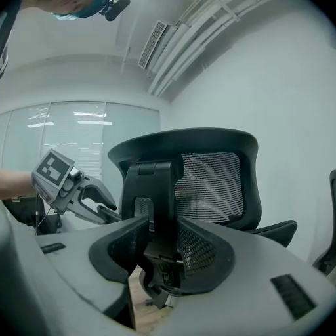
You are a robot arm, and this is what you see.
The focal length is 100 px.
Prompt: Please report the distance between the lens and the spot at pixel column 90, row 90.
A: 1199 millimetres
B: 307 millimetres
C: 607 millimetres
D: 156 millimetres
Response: A

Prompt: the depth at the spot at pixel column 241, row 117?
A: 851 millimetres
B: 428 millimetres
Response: A

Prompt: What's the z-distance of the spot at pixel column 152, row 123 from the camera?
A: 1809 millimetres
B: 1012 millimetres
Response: A

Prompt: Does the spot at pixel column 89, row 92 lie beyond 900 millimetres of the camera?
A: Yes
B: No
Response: A

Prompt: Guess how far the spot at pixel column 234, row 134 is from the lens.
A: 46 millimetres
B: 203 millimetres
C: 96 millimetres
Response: C

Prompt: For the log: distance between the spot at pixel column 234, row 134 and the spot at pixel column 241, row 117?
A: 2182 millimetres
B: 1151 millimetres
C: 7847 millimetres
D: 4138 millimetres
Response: B

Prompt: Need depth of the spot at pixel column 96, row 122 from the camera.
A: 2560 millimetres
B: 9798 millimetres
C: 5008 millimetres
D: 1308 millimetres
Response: D

